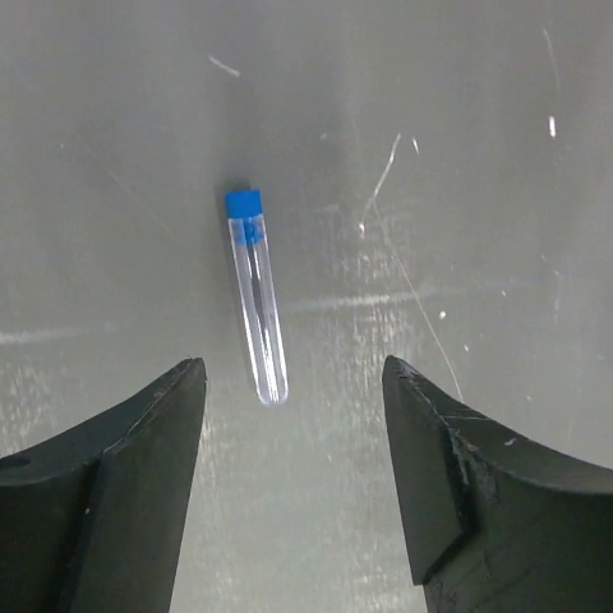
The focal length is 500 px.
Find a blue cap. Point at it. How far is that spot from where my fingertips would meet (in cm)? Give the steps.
Where the fingertips would meet: pixel (292, 371), depth ≈ 14.9 cm
Blue cap: pixel (244, 203), depth ≈ 18.0 cm
Forward = object depth - fingertip depth = 18.0 - 14.9 = 3.1 cm
Right of the fingertips ≈ -1.7 cm
Down from the fingertips ≈ -5.7 cm
Straight-line distance = √(forward² + right² + down²) = √(3.1² + (-1.7)² + (-5.7)²) = 6.7 cm
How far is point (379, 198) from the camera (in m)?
0.196
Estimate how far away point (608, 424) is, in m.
0.250
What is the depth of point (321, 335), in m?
0.205
